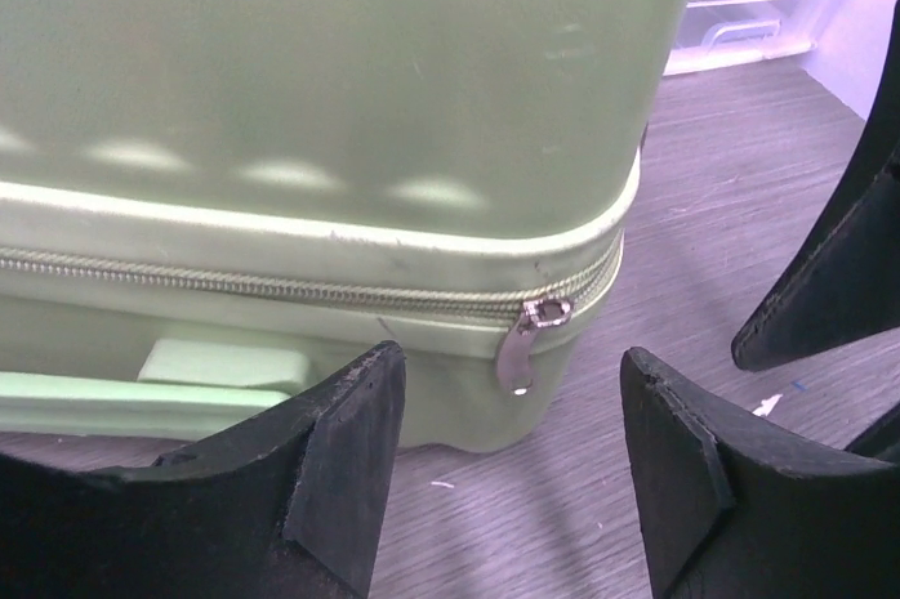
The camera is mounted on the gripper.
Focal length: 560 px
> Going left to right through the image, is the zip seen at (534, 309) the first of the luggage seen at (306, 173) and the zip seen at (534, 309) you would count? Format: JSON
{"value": "no"}
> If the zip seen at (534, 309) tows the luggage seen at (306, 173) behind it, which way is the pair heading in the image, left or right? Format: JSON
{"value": "right"}
